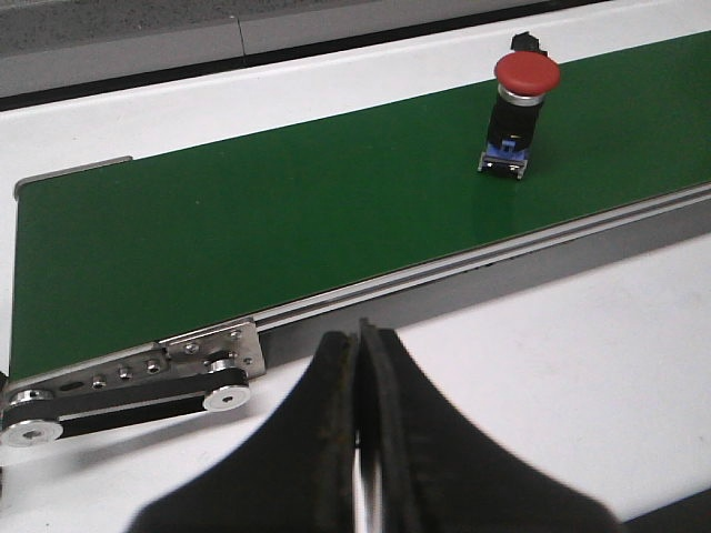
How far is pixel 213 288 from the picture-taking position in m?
0.320

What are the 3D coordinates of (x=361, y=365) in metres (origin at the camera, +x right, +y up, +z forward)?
(0.001, -0.026, 0.113)

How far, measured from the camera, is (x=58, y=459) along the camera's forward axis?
12.91 inches

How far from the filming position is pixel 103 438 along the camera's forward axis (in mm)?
335

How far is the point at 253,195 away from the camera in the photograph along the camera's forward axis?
0.364 m

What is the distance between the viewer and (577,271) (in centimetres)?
40.5

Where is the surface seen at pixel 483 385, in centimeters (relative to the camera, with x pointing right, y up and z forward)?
(8.2, -9.3, 35.2)

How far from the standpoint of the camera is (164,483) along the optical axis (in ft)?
1.050

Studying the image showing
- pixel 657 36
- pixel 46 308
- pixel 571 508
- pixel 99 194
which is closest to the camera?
pixel 571 508

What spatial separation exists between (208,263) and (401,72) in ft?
1.066

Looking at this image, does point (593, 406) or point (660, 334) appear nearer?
point (593, 406)

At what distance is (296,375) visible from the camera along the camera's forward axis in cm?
36.3

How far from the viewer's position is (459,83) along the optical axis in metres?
0.549

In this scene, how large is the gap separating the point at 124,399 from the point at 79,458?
0.241ft

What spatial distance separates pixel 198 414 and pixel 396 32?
0.444 m

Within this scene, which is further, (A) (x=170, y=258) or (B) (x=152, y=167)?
(B) (x=152, y=167)

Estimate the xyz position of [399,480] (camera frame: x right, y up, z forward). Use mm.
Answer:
(5, -29, 68)

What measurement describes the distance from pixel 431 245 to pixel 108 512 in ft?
0.791

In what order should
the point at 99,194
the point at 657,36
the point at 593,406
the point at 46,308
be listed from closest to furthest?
the point at 46,308
the point at 593,406
the point at 99,194
the point at 657,36

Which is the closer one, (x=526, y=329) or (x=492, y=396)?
(x=492, y=396)

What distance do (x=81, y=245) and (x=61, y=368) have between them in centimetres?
8.3

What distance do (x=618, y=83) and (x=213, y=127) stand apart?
13.70 inches

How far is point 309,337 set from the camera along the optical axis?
378mm
